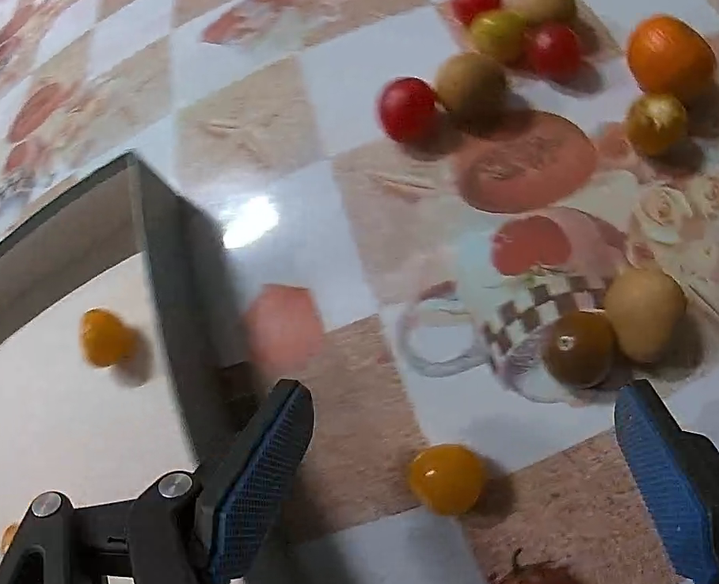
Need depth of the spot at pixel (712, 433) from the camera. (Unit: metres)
Roughly 0.123 metres

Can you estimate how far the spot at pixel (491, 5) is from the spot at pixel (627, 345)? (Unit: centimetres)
Roughly 14.5 centimetres

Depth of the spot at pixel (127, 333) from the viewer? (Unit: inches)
Roughly 6.9 inches

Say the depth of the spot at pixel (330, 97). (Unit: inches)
Roughly 7.6 inches

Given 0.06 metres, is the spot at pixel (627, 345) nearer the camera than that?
Nope

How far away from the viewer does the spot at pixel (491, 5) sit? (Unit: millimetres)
Roughly 172 millimetres

